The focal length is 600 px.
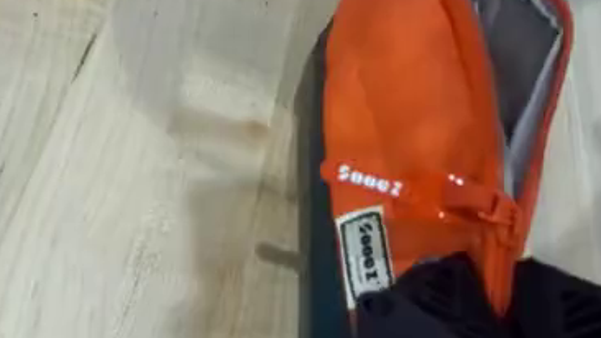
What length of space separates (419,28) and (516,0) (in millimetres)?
55

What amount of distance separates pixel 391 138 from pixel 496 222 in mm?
48

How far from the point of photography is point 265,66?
1.045 ft

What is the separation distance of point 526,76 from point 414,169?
65mm

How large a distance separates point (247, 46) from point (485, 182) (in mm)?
175

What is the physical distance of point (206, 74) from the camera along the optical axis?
1.000 ft

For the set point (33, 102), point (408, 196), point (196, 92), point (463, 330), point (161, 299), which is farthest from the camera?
point (196, 92)

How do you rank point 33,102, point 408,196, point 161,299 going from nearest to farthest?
point 408,196
point 161,299
point 33,102

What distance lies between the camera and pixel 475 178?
188mm

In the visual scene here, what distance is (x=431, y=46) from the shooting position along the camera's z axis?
8.23 inches

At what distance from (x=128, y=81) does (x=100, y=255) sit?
0.291ft

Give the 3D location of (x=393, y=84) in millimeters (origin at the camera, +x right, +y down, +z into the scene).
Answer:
(33, -30, 214)

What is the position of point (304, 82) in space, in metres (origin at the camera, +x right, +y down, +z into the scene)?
(0.003, -0.045, 0.321)

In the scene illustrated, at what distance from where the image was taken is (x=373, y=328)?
14.6 cm

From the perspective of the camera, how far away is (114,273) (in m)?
0.239

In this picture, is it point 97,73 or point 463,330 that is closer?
point 463,330

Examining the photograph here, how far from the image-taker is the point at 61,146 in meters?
0.262

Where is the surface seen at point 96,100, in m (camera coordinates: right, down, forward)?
(-0.091, -0.030, 0.279)

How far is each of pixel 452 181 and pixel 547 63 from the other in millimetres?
76

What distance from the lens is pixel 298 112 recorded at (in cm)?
30.9

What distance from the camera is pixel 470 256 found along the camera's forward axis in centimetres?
17.8

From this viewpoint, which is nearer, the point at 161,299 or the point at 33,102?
the point at 161,299
